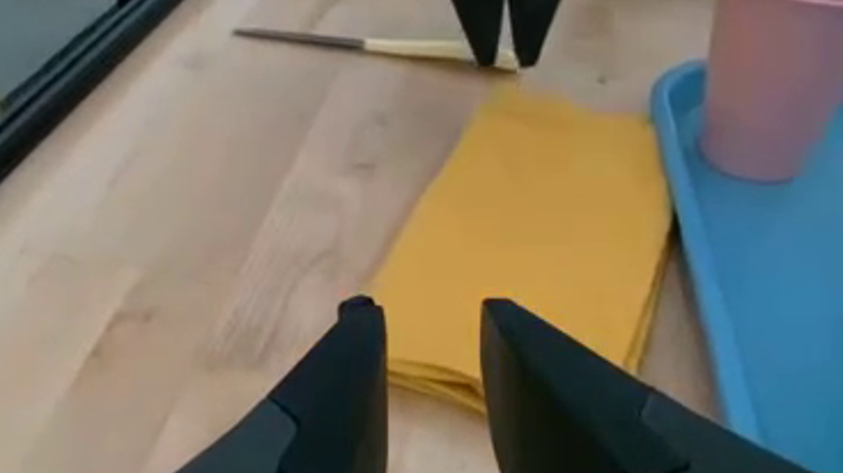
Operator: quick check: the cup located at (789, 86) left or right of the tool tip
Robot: right
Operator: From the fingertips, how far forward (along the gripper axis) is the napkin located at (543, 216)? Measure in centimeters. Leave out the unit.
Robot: 24.2
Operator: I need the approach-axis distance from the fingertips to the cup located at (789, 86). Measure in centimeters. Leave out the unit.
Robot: 25.7
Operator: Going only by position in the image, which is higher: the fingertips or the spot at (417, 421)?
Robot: the fingertips
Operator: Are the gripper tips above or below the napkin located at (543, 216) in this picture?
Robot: below
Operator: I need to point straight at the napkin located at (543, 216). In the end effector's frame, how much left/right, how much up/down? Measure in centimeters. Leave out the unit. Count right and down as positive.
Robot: 8.0, 8.0
